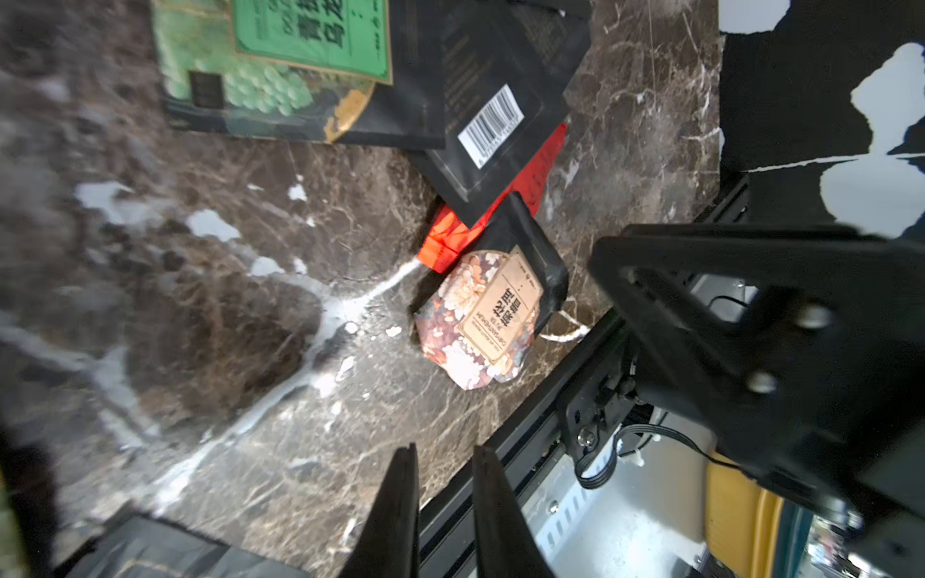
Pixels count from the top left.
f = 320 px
sideways and up-down fingertip shift to the green-label tea bag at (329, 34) ... left 41 millimetres, then up 108 millimetres
camera depth of the green-label tea bag ... 107 millimetres
